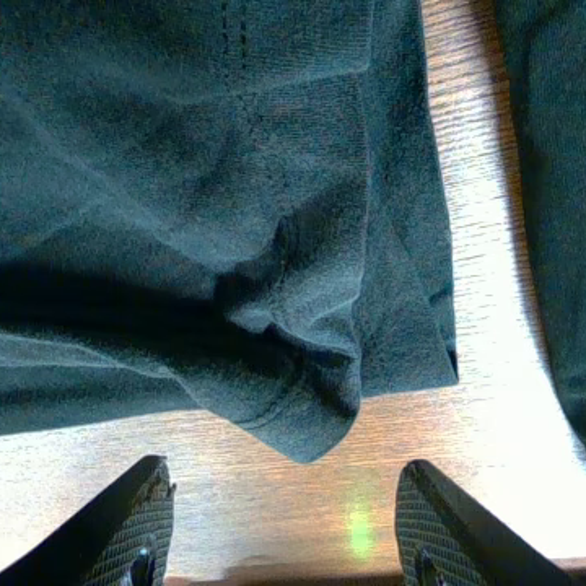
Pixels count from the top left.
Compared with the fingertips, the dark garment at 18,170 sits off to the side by seven centimetres to the left.
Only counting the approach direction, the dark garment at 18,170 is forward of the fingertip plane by seven centimetres.
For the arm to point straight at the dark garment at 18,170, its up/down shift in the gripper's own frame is four centimetres up.
